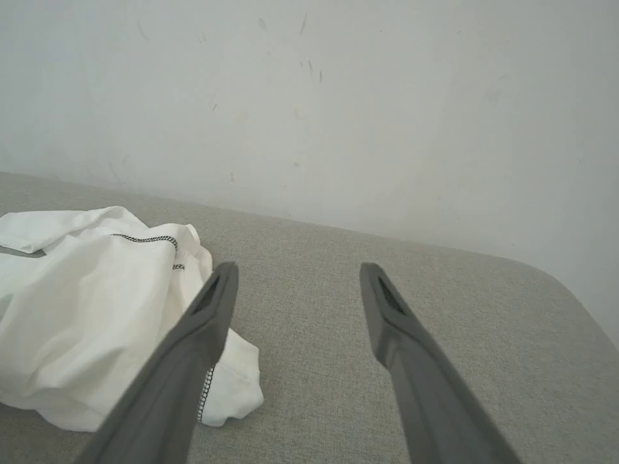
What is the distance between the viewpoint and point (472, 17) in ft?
1.427

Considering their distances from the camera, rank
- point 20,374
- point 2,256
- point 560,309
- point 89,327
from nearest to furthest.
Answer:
point 20,374
point 89,327
point 2,256
point 560,309

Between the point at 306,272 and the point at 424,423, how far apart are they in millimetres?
318

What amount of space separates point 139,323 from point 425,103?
0.494 metres

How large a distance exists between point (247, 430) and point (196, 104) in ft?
1.673

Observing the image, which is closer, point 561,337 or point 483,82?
point 561,337

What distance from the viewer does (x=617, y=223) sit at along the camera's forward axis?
57.2 cm

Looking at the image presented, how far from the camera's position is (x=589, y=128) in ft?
1.620

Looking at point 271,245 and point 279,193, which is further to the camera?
point 279,193

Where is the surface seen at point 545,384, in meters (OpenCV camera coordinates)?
(0.223, 0.144, 0.299)

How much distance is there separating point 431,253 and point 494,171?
8.40 inches

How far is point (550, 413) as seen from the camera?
273 millimetres

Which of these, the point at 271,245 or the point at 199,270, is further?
the point at 271,245

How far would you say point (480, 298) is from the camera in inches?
15.55

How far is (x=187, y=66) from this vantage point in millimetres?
511

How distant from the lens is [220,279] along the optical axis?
99mm

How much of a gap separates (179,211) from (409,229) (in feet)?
1.398

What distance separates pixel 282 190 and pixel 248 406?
1.478 ft

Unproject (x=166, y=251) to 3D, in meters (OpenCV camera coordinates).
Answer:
(-0.130, 0.017, 0.285)

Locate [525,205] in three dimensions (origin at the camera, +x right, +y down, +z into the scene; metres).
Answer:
(0.389, -0.047, 0.579)

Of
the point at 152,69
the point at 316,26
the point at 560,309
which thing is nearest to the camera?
the point at 560,309

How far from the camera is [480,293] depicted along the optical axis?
402 millimetres

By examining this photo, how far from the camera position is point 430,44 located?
1.504 ft
